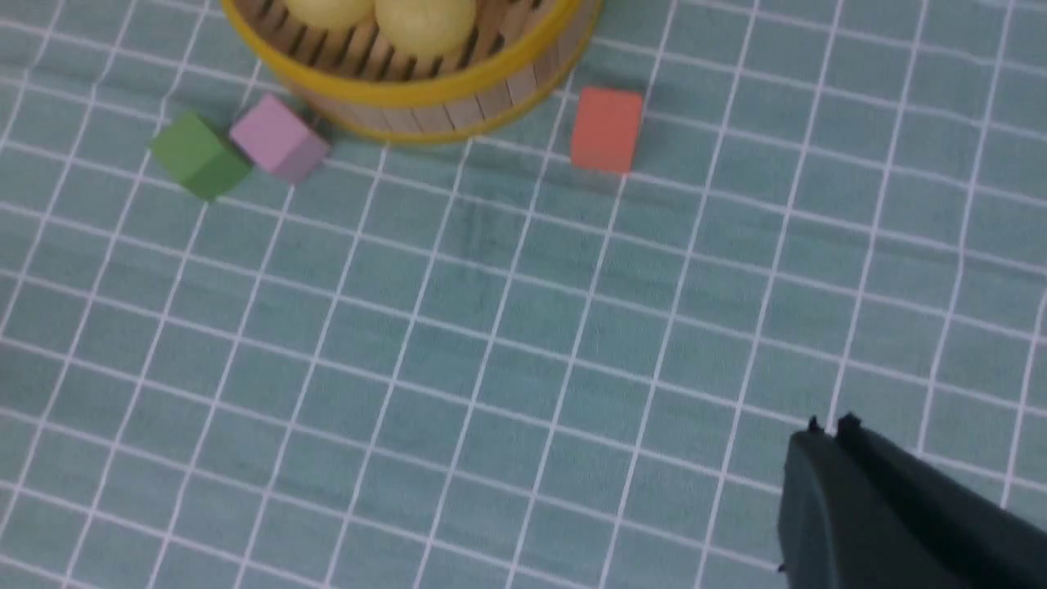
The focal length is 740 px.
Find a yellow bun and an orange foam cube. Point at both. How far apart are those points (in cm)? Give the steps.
Yellow bun: pixel (427, 25), depth ~ 41.5 cm
Orange foam cube: pixel (608, 107), depth ~ 42.1 cm
Offset across the image ~ 11.1 cm
Depth offset = 42.1 - 41.5 = 0.6 cm
Straight-line distance = sqrt(offset across the image**2 + depth offset**2) = sqrt(11.1**2 + 0.6**2) = 11.1 cm
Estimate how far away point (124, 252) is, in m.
0.483
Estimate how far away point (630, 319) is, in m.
0.433
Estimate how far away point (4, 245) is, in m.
0.496
